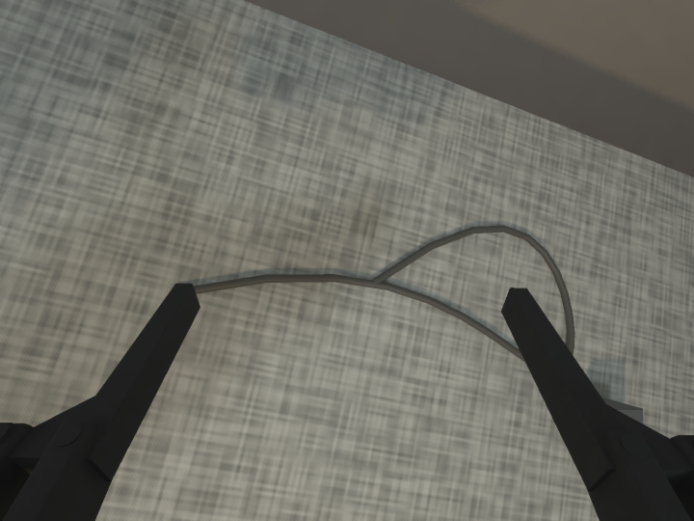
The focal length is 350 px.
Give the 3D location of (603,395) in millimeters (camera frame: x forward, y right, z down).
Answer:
(273, 202, 106)

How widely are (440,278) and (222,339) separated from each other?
6.17 inches

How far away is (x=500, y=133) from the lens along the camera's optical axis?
283 millimetres

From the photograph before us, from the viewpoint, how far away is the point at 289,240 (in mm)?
234

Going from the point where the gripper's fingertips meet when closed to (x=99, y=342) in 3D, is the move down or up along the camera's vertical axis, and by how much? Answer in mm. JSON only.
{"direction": "down", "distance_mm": 35}

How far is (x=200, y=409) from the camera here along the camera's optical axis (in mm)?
210

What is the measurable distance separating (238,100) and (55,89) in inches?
4.29

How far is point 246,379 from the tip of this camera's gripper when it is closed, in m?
0.135

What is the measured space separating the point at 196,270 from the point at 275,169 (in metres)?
0.085

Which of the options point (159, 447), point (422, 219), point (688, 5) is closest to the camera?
point (159, 447)

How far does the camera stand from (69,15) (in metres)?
0.222

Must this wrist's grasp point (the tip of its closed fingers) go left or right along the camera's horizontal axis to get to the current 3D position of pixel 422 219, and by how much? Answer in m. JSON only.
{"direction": "right", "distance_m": 0.055}

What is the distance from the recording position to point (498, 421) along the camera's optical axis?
0.822ft

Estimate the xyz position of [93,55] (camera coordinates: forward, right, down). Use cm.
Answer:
(22.2, -16.3, -13.2)

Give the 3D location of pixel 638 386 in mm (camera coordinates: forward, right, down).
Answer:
(281, 236, 102)

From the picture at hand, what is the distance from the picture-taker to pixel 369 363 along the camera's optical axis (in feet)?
0.773

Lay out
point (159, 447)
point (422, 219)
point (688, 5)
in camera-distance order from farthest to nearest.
1. point (688, 5)
2. point (422, 219)
3. point (159, 447)

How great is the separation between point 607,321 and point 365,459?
223 mm

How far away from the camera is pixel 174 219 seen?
0.220 m

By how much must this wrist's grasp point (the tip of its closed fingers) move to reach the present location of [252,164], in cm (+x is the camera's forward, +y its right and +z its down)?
(11.9, -6.6, -7.8)

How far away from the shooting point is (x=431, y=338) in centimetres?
24.7

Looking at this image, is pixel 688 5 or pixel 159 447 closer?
pixel 159 447

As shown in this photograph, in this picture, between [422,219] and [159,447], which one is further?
[422,219]

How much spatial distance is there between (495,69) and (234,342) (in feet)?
2.403

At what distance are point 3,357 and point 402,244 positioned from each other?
0.811ft

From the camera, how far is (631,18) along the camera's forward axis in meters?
0.532
